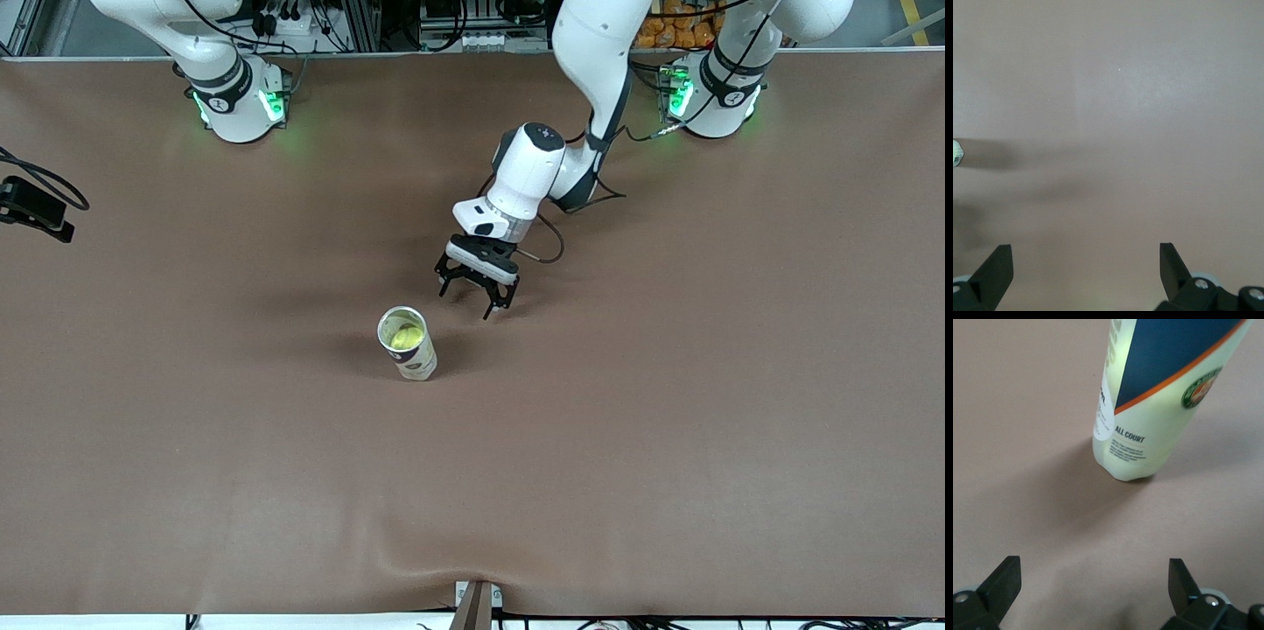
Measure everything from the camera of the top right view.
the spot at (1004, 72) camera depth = 23.3 in
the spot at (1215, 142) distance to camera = 24.5 in
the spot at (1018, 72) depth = 23.3 in
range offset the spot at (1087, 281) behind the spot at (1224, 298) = 22.8 in
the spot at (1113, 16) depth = 22.6 in
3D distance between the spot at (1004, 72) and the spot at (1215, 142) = 21.2 in
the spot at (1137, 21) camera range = 22.6 in
